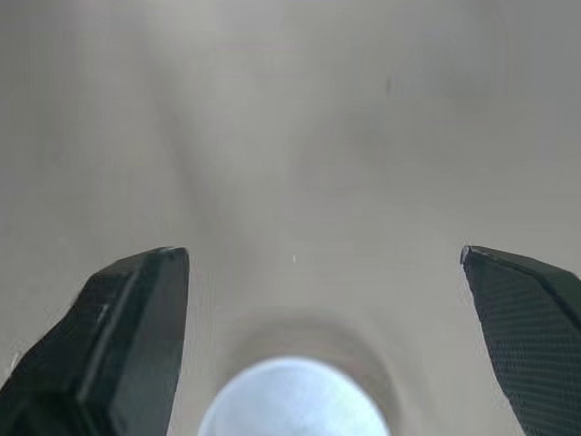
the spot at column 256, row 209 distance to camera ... 158 millimeters
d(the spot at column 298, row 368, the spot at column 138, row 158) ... 102 millimeters
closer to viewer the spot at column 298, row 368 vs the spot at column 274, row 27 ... the spot at column 298, row 368
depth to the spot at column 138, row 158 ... 167 millimeters
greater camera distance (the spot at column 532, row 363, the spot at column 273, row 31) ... the spot at column 273, row 31
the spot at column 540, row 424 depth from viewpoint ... 72 millimeters
